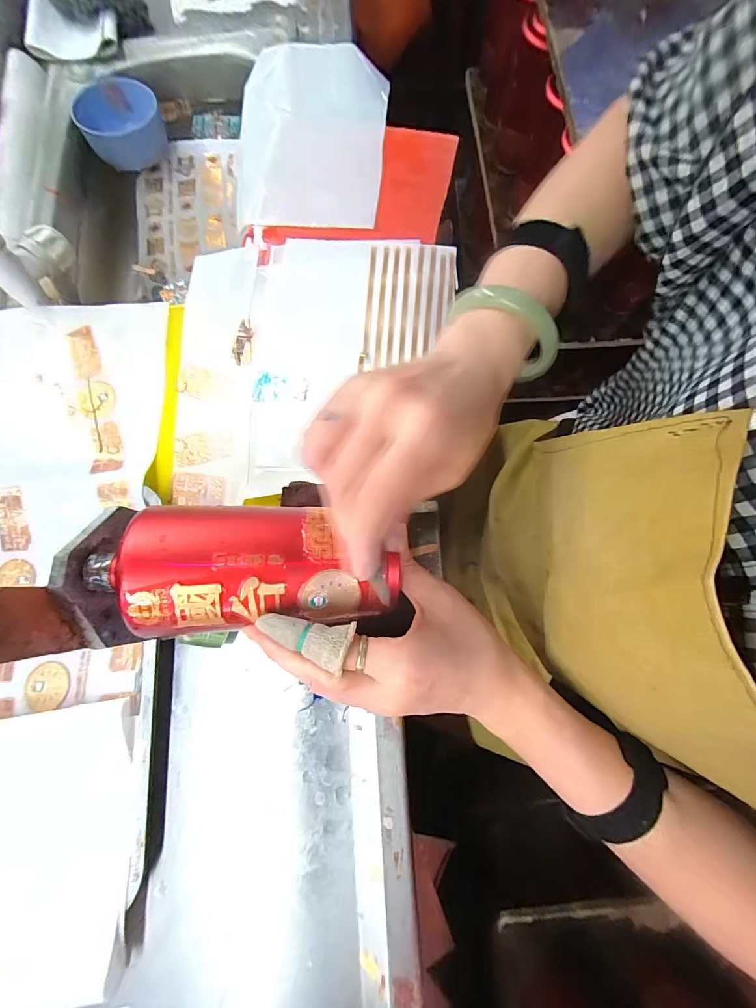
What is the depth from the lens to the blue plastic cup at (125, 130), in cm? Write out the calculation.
Edge pixels: (73, 122), (164, 123)
Actual size parallel to the image plane ~ 12.9 cm
Apparent size = sqrt((164 - 73)**2 + (123 - 122)**2) = 91 px
Focal length ~ 380 px
Distance = focal length * actual size / apparent size = 380 * 12.9 / 91 = 53.9 cm
